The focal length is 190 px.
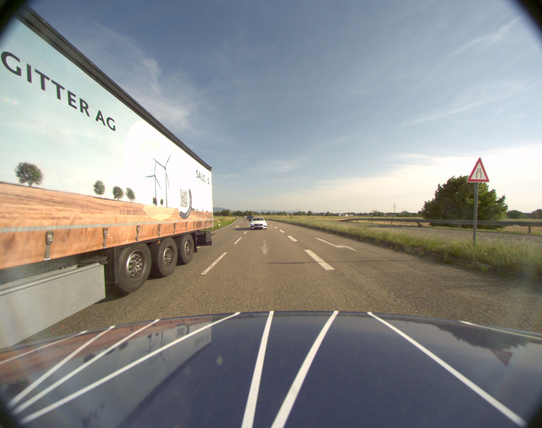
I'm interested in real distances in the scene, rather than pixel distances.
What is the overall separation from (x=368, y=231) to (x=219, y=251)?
8780 millimetres

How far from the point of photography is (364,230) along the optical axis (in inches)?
489

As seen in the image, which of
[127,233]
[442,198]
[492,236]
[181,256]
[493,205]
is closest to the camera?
[127,233]

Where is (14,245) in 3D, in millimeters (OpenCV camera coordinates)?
(-2728, 314, 2018)

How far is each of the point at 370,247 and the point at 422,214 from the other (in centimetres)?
1868

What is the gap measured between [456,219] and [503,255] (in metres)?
18.3

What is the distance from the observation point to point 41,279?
2.58 meters

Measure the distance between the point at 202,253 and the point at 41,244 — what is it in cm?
688

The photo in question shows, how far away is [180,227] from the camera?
575cm

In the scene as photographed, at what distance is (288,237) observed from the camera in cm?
1380

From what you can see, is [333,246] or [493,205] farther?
[493,205]

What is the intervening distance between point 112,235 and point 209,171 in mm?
6420

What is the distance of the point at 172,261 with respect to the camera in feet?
17.7

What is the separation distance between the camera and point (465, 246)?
6280mm

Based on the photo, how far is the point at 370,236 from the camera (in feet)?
35.6

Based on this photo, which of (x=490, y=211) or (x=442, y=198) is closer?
(x=490, y=211)

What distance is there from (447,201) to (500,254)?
1865 centimetres

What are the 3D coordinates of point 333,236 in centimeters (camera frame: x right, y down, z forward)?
(450, 147, 1401)

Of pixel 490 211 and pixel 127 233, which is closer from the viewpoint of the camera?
pixel 127 233

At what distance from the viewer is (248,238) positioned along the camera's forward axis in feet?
47.3

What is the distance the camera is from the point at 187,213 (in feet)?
20.7

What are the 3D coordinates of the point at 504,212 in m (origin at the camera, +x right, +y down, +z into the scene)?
(22.60, -0.37, 18.54)

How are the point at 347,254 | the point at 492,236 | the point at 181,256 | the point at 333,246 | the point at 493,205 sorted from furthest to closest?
the point at 493,205, the point at 492,236, the point at 333,246, the point at 347,254, the point at 181,256
